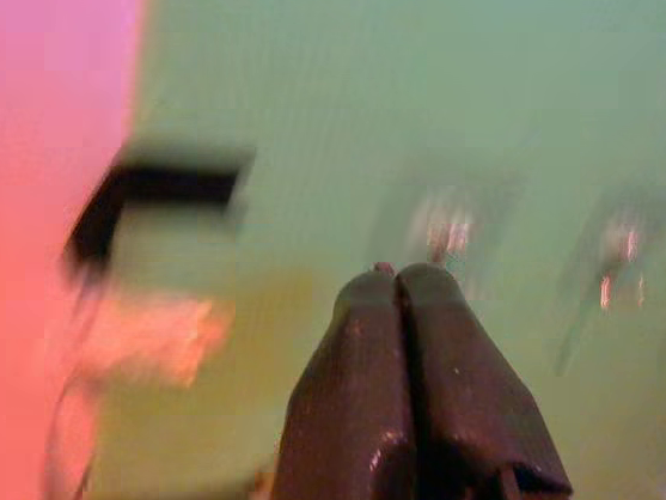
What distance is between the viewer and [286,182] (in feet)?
0.45

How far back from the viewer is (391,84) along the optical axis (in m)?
0.14

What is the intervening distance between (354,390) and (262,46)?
0.09m

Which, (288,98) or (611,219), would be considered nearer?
(288,98)

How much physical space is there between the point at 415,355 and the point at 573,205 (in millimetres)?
152

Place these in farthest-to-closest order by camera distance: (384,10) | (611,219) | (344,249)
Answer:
(611,219) → (344,249) → (384,10)

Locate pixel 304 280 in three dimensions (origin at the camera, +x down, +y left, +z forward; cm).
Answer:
(1.0, 0.9, 15.7)

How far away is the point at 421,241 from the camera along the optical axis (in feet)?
0.55

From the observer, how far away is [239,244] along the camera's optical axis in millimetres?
141

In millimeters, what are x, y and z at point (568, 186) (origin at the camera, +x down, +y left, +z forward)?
(-25, -91, 184)

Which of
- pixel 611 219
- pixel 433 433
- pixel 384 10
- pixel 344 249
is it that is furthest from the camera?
pixel 611 219

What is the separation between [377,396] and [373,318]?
15 mm

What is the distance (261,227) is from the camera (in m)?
0.14

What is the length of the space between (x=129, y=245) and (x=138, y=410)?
0.06 metres

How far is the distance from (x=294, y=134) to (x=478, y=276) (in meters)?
0.10

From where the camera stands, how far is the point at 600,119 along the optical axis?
172mm

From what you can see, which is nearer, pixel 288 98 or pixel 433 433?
pixel 433 433

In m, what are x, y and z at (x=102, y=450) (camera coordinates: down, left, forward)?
(0.063, 0.072, 0.156)

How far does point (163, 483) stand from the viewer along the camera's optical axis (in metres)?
0.18

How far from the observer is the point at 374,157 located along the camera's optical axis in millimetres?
145

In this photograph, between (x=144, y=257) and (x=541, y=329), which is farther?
(x=541, y=329)

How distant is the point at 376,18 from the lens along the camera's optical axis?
124 millimetres

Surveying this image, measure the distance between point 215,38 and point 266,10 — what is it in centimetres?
1.3
